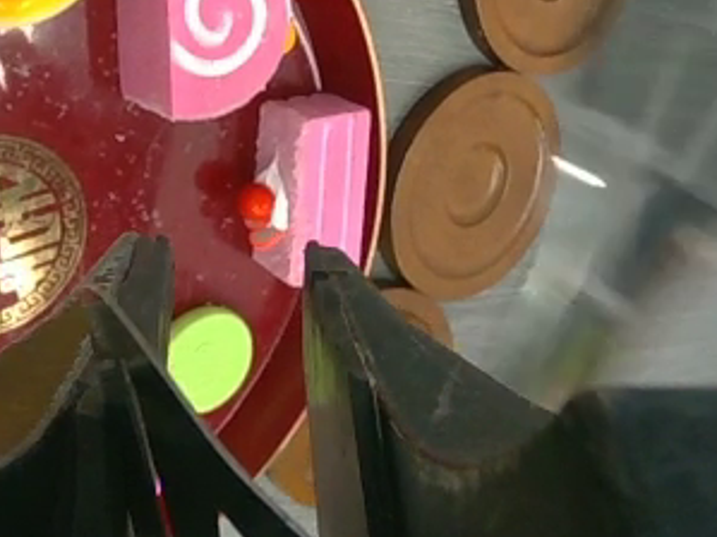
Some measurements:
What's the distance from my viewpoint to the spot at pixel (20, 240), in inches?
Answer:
11.9
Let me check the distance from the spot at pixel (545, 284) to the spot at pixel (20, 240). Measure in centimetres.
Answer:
29.8
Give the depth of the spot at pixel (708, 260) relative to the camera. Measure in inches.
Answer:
24.4
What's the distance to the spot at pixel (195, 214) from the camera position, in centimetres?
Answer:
34.5
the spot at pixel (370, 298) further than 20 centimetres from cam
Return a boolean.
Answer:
false
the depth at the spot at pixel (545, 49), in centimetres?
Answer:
43.2
